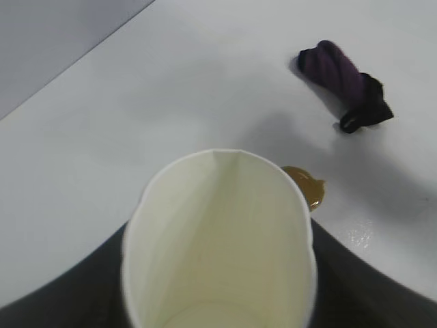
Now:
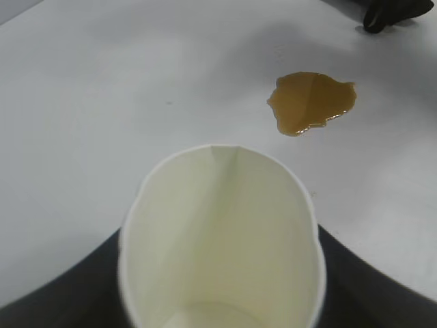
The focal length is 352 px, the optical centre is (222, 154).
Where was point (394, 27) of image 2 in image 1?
[362, 127]
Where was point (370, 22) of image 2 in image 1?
[346, 121]
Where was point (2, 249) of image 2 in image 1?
hidden
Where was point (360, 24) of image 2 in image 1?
[337, 121]
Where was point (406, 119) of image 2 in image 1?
[357, 219]
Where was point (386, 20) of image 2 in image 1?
[357, 126]
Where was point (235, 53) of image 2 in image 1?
[240, 141]
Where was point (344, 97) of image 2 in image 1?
[316, 191]
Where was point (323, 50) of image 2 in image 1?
[307, 145]
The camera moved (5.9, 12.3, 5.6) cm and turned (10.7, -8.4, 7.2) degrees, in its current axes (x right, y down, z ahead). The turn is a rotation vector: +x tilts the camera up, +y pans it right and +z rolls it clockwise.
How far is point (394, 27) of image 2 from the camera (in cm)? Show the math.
Same point in image 1: (362, 127)
Lens distortion: small
Corrected for the turn = (362, 127) rotated by (-10.7, 8.4, -7.2) degrees = (425, 171)
Disparity in y = 171 - 27 = 144 px
Pixels from centre = 171 - 154 = 17 px
Depth = (focal length * move down - pixels from centre * move ahead) / disparity = (352 * 12.3 - 17 * 5.6) / 144 = (4329.6 - 95.2) / 144 = 4234.4 / 144 = 29.4 cm
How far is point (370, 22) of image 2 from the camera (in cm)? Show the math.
Same point in image 1: (346, 121)
Lens distortion: small
Corrected for the turn = (346, 121) rotated by (-10.7, 8.4, -7.2) degrees = (406, 167)
Disparity in y = 167 - 22 = 145 px
Pixels from centre = 167 - 154 = 13 px
Depth = (focal length * move down - pixels from centre * move ahead) / disparity = (352 * 12.3 - 13 * 5.6) / 145 = (4329.6 - 72.8) / 145 = 4256.8 / 145 = 29.4 cm
